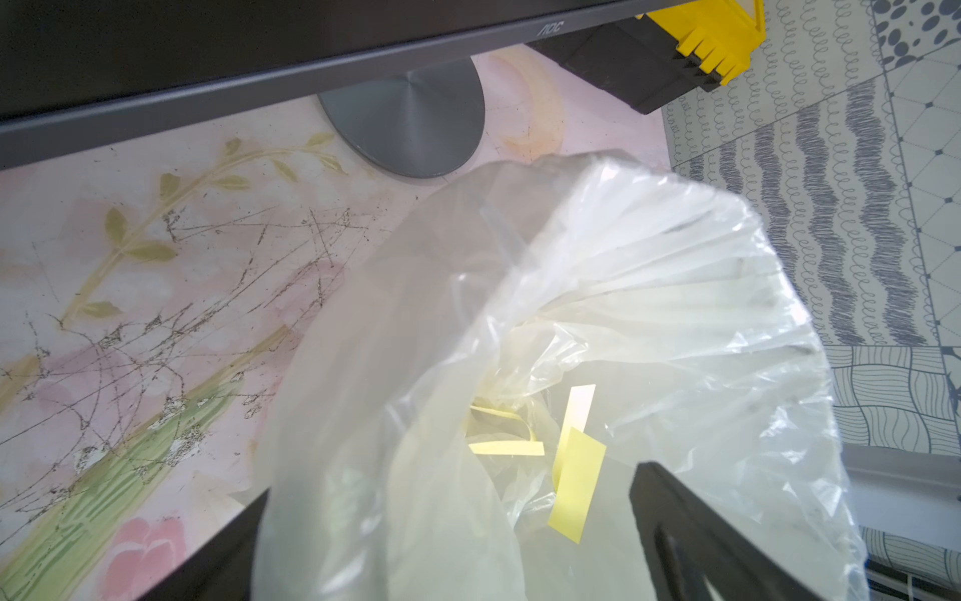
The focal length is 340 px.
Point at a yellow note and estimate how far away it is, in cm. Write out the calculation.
Position in the image: (585, 452)
Endpoints: (561, 533), (589, 436)
Size in the image = sqrt((589 - 561)**2 + (533 - 436)**2) = 101 px
Real size ~ 6.2 cm
Distance = focal length * real size / size in the image = 340 * 6.2 / 101 = 20.9 cm
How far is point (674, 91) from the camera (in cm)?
49.9
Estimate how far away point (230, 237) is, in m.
0.290
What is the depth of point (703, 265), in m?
0.155
